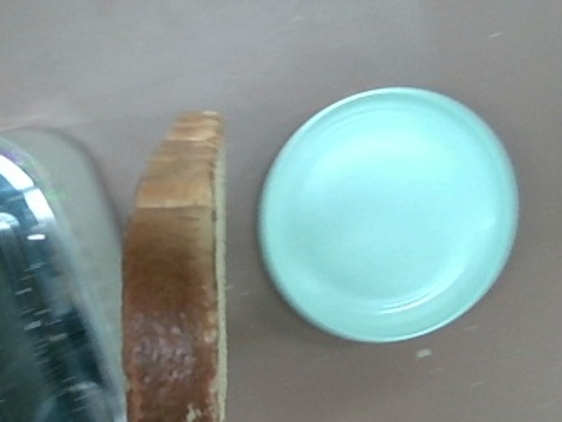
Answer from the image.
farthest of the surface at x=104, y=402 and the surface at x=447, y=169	The surface at x=447, y=169.
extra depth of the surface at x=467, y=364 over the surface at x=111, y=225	96 millimetres.
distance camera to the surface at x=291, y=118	519 millimetres.
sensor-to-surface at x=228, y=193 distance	519 millimetres.
